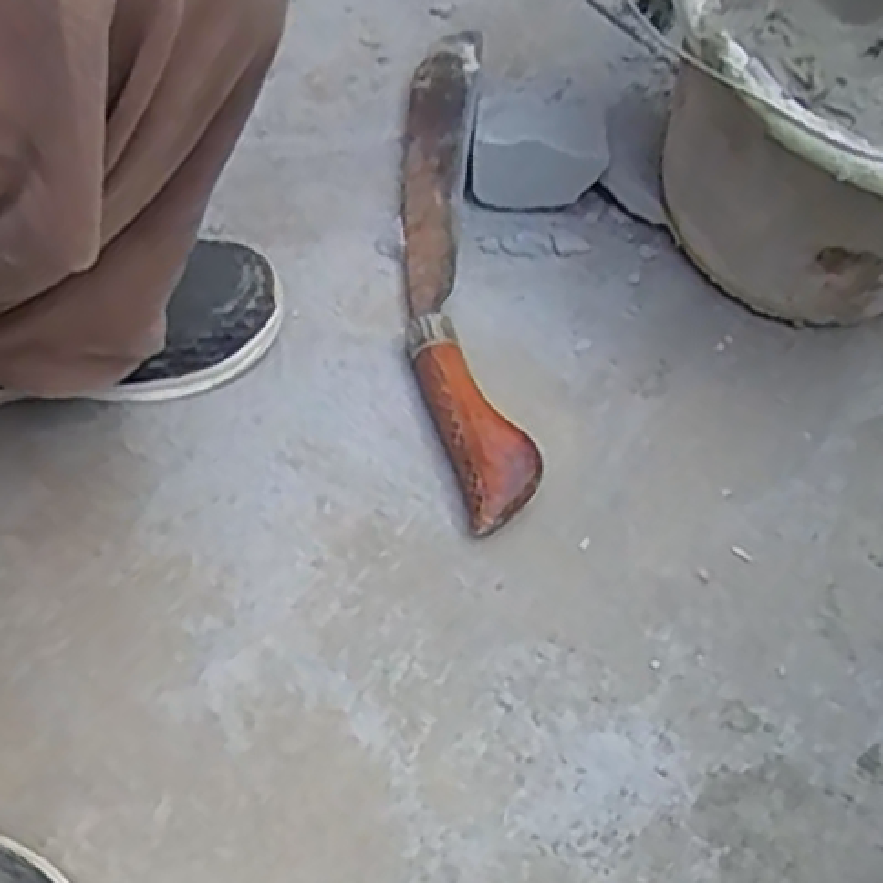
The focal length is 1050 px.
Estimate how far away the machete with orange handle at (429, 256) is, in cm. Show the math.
Edges: (422, 61), (495, 533)
True size ≈ 31.2 cm
Size in the image = √((495 - 422)² + (533 - 61)²) = 478 px
Distance = focal length · true size / size in the image = 1050 · 31.2 / 478 = 68.5 cm
